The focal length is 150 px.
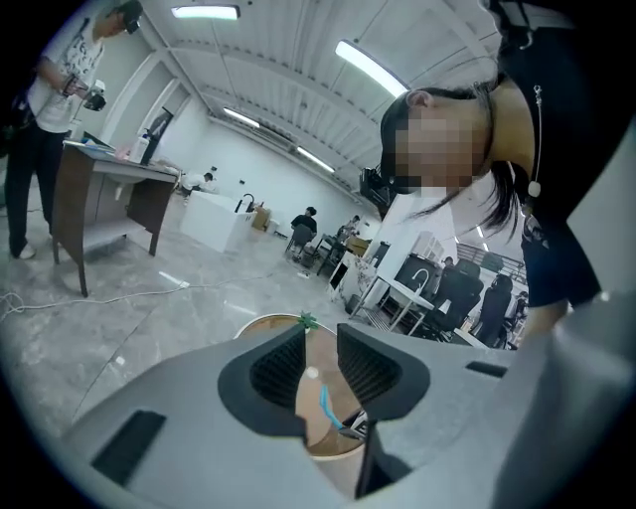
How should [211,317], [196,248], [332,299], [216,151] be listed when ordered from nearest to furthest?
1. [211,317]
2. [196,248]
3. [332,299]
4. [216,151]

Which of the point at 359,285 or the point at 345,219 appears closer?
the point at 359,285

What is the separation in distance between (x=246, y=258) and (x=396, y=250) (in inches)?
85.71

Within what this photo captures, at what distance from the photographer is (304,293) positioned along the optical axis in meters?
1.955

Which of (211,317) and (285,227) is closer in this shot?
(211,317)

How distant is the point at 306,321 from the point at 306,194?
457.3cm

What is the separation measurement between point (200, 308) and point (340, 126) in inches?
132.24

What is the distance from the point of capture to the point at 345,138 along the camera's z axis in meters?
2.632

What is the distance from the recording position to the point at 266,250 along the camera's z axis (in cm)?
281.9

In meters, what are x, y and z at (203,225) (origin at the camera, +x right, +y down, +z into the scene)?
(-1.448, -0.330, 1.580)

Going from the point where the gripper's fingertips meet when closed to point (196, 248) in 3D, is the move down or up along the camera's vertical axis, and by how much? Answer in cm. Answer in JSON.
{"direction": "up", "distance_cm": 9.4}

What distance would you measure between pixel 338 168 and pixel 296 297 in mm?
3473

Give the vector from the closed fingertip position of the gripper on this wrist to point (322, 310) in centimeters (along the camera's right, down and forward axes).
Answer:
(3.0, 68.1, 167.1)

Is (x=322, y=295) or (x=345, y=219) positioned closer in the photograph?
(x=322, y=295)

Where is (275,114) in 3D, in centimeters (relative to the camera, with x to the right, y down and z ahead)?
(-101.9, -320.4, 270.0)

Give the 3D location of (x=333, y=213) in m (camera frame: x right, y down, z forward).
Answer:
(0.476, -1.308, 4.984)

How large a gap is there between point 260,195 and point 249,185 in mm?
463

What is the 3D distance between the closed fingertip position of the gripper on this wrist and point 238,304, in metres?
1.261

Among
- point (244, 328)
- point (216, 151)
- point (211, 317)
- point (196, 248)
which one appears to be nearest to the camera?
point (244, 328)

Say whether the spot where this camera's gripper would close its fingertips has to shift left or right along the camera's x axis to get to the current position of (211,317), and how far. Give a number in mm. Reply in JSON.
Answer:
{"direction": "left", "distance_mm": 739}

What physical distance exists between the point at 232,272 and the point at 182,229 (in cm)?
98.3

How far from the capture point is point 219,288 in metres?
1.136

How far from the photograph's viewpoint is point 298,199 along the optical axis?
181.24 inches

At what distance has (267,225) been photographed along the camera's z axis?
437.4cm

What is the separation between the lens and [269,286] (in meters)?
1.656

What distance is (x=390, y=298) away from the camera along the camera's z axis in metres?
1.933

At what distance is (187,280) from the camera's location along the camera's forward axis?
965mm
